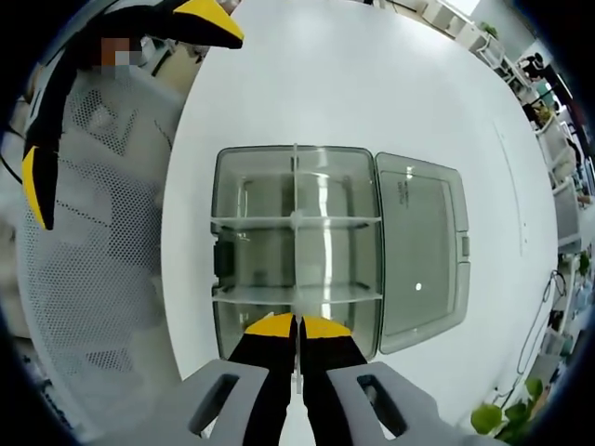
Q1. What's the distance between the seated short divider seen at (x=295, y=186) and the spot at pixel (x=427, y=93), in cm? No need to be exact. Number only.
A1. 27

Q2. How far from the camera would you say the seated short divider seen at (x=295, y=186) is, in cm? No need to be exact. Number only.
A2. 17

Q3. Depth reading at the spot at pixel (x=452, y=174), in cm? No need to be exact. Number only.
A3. 15

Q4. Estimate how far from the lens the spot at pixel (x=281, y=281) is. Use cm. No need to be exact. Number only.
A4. 17

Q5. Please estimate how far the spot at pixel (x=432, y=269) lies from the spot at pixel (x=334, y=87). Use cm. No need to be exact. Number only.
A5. 23

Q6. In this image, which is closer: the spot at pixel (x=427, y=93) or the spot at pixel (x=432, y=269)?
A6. spot at pixel (x=432, y=269)

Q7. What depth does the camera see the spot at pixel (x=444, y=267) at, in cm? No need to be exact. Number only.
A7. 15

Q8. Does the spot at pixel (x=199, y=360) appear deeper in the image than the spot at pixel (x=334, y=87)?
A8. no

